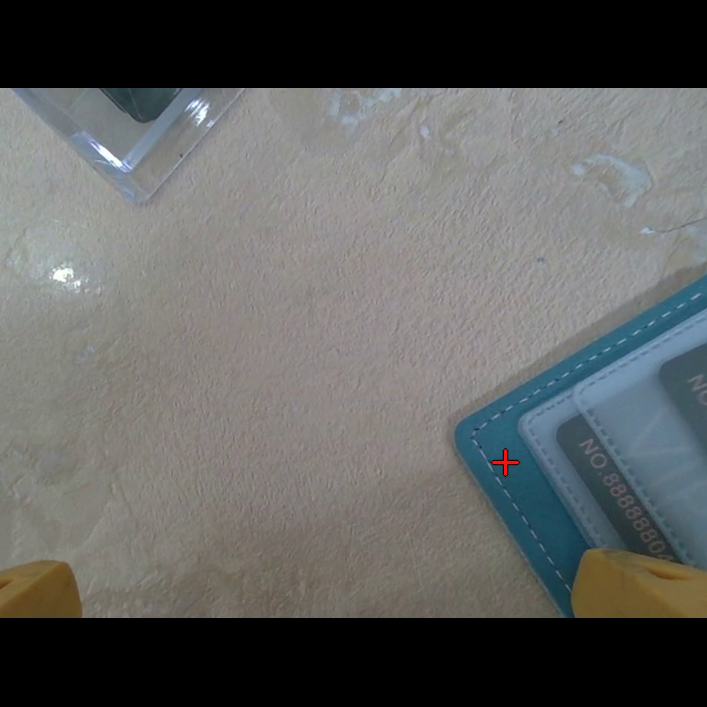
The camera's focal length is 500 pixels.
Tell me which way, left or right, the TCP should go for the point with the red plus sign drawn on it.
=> right
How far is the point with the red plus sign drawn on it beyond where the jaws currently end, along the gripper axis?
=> approximately 0.5 in
